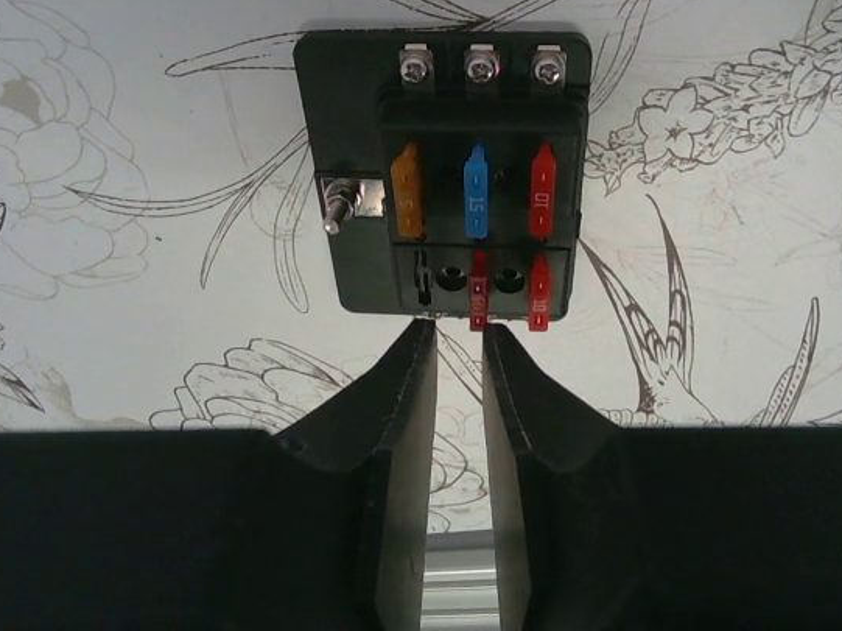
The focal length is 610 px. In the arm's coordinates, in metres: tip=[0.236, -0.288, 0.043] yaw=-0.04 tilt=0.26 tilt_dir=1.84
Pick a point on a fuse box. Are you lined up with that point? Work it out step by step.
Fuse box: pixel (449, 136)
Going straight down, the gripper lands at: (445, 292)
Offset right in the image ≈ 0.001 m
Offset up in the image ≈ 0.045 m
Image right, in the arm's axes = (cos(yaw), sin(yaw)) = (cos(-0.04), sin(-0.04)) = (0.999, -0.040)
Image up, in the arm's axes = (-sin(yaw), cos(yaw)) = (0.040, 0.999)
Move = offset right · image right + offset up · image up = 0.001 · (0.999, -0.040) + 0.045 · (0.040, 0.999) = (0.003, 0.045) m
New position = tip + move = (0.236, -0.288) + (0.003, 0.045) = (0.239, -0.243) m
Distance to move = √(0.003² + 0.045²) = 0.045 m
Lined up (within 0.02 m)? 0.045 ≥ 0.02, so no
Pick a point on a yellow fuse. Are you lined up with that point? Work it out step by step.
Yellow fuse: pixel (406, 175)
Going straight down, the gripper lands at: (445, 292)
Offset right in the image ≈ -0.007 m
Offset up in the image ≈ 0.037 m
Image right, in the arm's axes = (cos(yaw), sin(yaw)) = (cos(-0.04), sin(-0.04)) = (0.999, -0.040)
Image up, in the arm's axes = (-sin(yaw), cos(yaw)) = (0.040, 0.999)
Move = offset right · image right + offset up · image up = -0.007 · (0.999, -0.040) + 0.037 · (0.040, 0.999) = (-0.006, 0.037) m
New position = tip + move = (0.236, -0.288) + (-0.006, 0.037) = (0.230, -0.251) m
Distance to move = √((-0.006)² + 0.037²) = 0.037 m
Lined up (within 0.02 m)? 0.037 ≥ 0.02, so no
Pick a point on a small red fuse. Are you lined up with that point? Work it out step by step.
Small red fuse: pixel (480, 268)
Going straight down, the gripper lands at: (445, 292)
Offset right in the image ≈ 0.009 m
Offset up in the image ≈ 0.009 m
Image right, in the arm's axes = (cos(yaw), sin(yaw)) = (cos(-0.04), sin(-0.04)) = (0.999, -0.040)
Image up, in the arm's axes = (-sin(yaw), cos(yaw)) = (0.040, 0.999)
Move = offset right · image right + offset up · image up = 0.009 · (0.999, -0.040) + 0.009 · (0.040, 0.999) = (0.009, 0.009) m
New position = tip + move = (0.236, -0.288) + (0.009, 0.009) = (0.245, -0.279) m
Distance to move = √(0.009² + 0.009²) = 0.013 m
Lined up (within 0.02 m)? 0.013 < 0.02, so yes
